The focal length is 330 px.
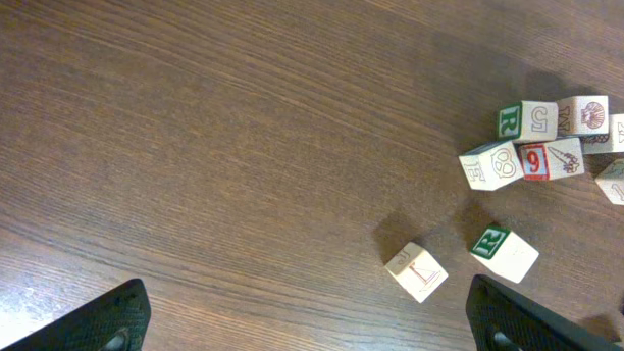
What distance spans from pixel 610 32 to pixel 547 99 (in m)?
0.089

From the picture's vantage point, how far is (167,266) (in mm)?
262

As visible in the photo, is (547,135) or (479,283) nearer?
(479,283)

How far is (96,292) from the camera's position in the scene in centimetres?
25.6

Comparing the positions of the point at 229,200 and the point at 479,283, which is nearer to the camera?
the point at 479,283

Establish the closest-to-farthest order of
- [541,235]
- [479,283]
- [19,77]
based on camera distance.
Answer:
1. [479,283]
2. [19,77]
3. [541,235]

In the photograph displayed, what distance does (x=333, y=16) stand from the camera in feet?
0.912

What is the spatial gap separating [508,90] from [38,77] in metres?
0.389

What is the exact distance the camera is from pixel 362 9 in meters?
0.280

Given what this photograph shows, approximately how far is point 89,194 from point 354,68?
0.774ft

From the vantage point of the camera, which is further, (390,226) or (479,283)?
(390,226)

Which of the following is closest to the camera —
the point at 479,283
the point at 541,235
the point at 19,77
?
the point at 479,283

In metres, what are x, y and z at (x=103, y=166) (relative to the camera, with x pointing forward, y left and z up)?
(0.258, 0.164, 0.007)

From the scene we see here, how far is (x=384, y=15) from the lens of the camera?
28.2 centimetres

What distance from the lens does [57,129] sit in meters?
0.255

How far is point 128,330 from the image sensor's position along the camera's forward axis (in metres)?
0.084

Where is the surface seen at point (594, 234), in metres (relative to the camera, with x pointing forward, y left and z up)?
(0.299, -0.258, -0.053)

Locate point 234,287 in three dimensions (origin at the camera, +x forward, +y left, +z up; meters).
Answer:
(0.267, 0.063, -0.091)

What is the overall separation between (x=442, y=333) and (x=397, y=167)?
0.148m

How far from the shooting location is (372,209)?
0.916 feet

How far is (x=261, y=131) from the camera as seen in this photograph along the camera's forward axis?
27.1cm

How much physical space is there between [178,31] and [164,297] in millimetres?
214

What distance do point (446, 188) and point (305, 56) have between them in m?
0.164
